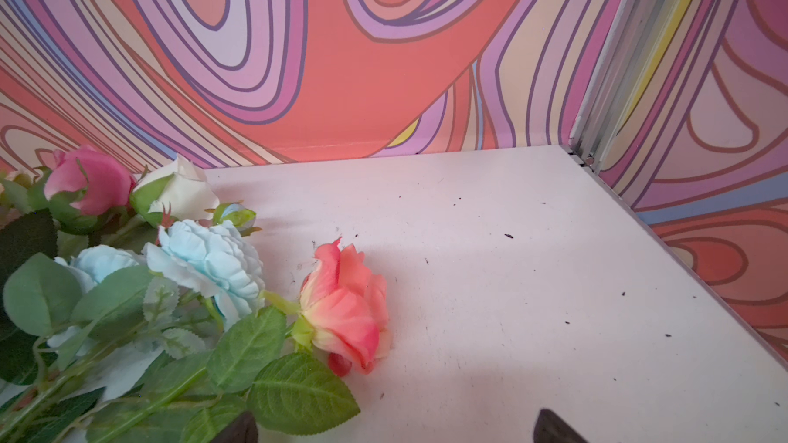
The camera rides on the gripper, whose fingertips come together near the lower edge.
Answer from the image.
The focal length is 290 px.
Must the end effector translate rightward to align with the pink rose at (109, 181)? True or false?
Answer:
false
I need the approach-axis distance from the fingertips to the pink rose at (109, 181).
Answer:
0.165 meters or so.
